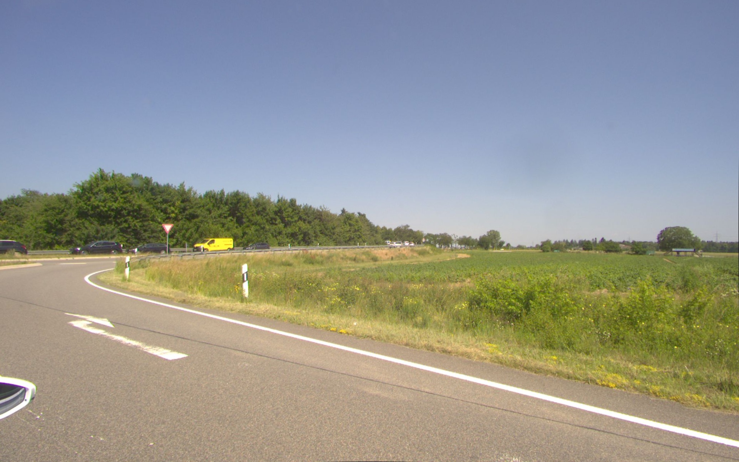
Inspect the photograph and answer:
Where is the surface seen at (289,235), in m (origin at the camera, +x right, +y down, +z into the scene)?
(-15.26, -0.45, 71.82)

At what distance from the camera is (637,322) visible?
23.0 ft

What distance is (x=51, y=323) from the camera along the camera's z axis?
23.1ft

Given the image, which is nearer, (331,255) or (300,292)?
(300,292)

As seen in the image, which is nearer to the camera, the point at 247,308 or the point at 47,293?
the point at 247,308

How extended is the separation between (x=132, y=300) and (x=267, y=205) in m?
61.2

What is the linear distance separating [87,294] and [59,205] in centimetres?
4528

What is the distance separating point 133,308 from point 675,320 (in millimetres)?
11408

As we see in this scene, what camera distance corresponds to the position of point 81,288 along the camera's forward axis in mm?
12944

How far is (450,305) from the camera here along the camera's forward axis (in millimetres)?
9808

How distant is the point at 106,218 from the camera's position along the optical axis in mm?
46905

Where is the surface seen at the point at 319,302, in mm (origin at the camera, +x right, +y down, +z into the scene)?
(-1447, 1791, 10896)

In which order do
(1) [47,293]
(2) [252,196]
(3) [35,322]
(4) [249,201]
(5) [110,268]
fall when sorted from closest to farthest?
1. (3) [35,322]
2. (1) [47,293]
3. (5) [110,268]
4. (4) [249,201]
5. (2) [252,196]

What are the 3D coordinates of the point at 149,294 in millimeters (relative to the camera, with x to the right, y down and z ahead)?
(-6862, 1682, 11770)

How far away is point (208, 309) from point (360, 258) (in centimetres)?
5415

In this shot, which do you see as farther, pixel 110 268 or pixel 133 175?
pixel 133 175

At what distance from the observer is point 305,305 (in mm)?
10766

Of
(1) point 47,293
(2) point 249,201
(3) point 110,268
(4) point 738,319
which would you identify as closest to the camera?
(4) point 738,319

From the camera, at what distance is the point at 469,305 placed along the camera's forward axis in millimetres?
9774

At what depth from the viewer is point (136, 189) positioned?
51.9 m

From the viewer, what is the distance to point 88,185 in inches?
1836

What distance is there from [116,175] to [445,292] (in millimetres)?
53282

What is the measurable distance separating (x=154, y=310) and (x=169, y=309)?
1.09ft
